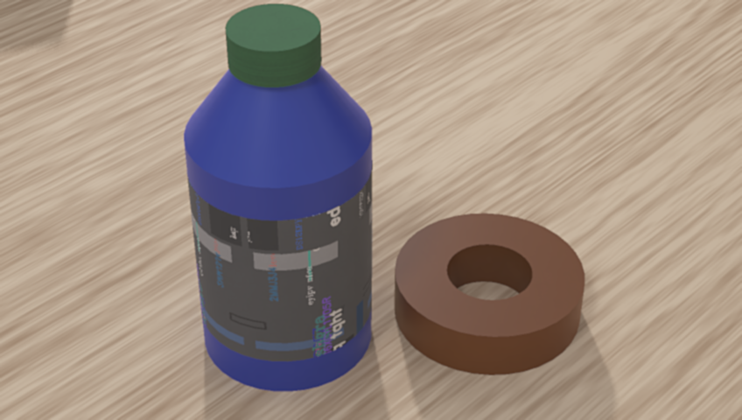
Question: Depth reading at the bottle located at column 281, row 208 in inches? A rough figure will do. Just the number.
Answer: 16

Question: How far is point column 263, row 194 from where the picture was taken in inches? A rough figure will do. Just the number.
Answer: 16

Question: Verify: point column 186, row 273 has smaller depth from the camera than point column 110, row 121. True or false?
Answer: true

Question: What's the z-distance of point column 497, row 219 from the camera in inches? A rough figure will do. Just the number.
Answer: 20

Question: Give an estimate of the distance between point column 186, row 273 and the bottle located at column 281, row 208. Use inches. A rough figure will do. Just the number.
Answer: 4

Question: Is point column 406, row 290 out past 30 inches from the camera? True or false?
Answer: false

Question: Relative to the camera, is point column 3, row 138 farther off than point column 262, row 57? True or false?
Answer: true

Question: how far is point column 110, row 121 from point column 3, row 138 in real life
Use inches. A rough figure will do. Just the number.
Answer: 2

